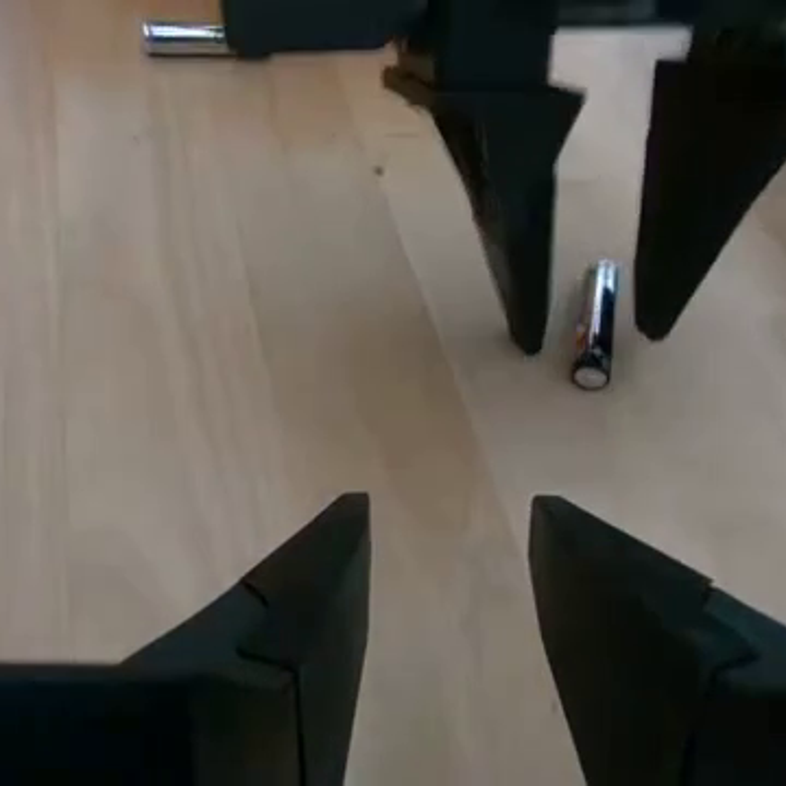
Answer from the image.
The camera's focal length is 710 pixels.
How far is the battery at <599, 282> from the end effector fingertips? Answer: 0.120 m.
